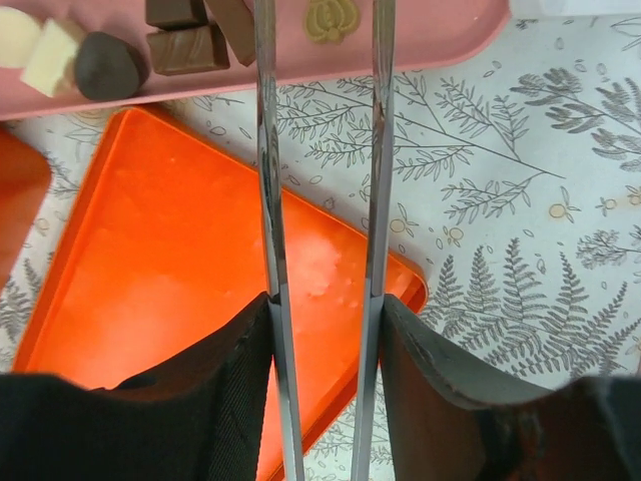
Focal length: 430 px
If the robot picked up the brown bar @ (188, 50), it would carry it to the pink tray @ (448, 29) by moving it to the right in the frame.
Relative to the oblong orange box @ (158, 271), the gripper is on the right.
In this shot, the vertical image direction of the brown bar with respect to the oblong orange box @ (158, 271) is up.
